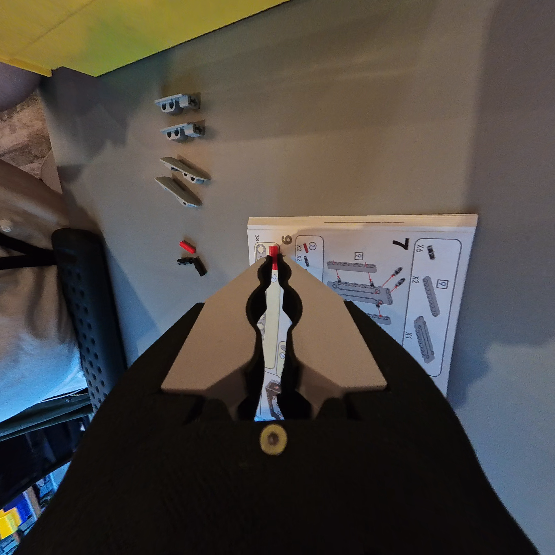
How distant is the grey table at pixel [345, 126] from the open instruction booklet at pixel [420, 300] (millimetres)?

98 mm

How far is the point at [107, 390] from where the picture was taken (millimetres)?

311 mm

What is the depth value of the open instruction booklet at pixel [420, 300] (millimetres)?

120 mm

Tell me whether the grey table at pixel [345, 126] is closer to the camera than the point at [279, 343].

yes

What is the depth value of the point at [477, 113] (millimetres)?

95 mm

